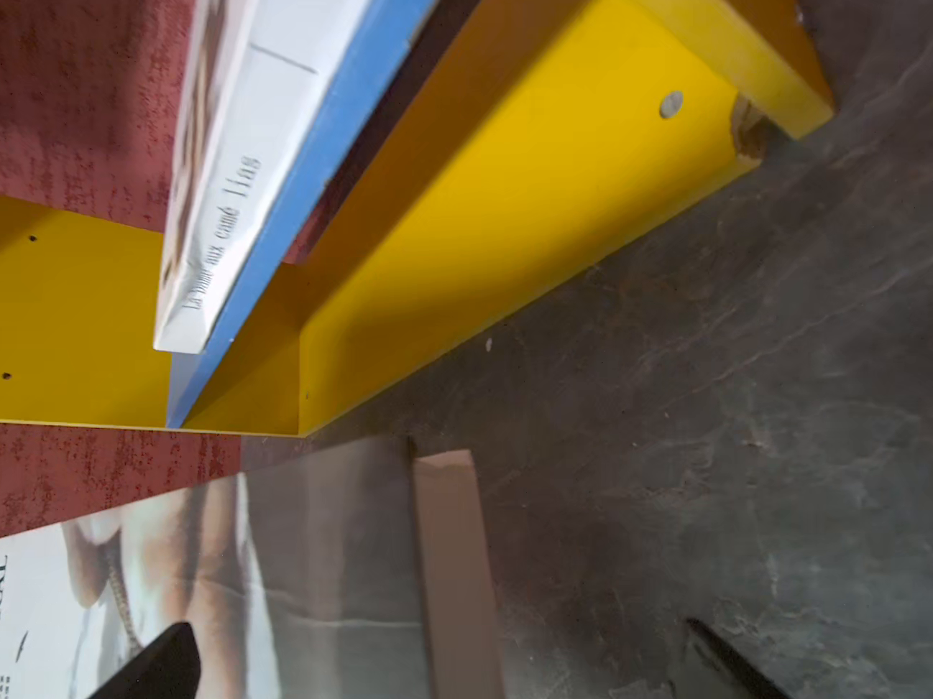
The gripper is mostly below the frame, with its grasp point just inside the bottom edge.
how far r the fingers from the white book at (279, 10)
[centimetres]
About 13.9 cm straight-line.
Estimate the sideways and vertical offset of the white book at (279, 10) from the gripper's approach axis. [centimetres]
It's 3.6 cm to the left and 11.0 cm up in the gripper's frame.
